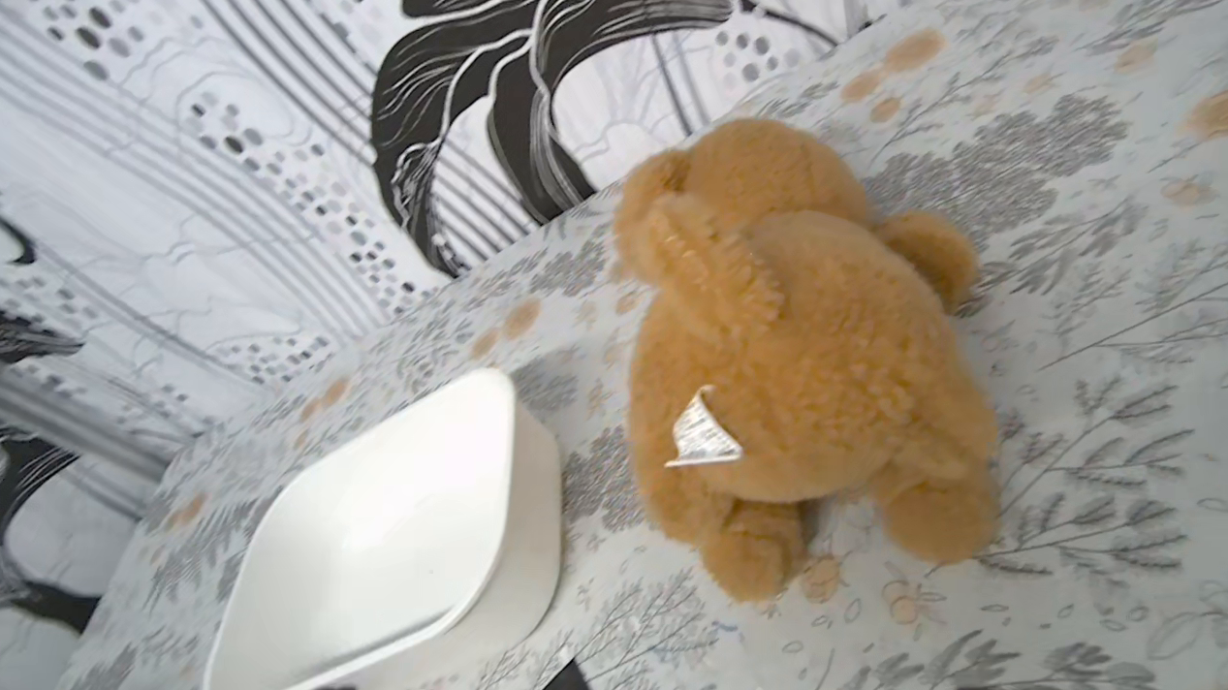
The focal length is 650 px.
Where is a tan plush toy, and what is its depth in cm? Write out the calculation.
Pixel: (801, 362)
Endpoints: (631, 374), (954, 336)
Size in the image = √((954 − 631)² + (374 − 336)²) = 325 px
Real size ≈ 11.3 cm
Depth = focal length × real size ÷ size in the image = 650 × 11.3 ÷ 325 = 22.6 cm
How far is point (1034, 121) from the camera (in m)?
0.376
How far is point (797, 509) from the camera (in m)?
0.298
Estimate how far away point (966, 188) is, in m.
0.378
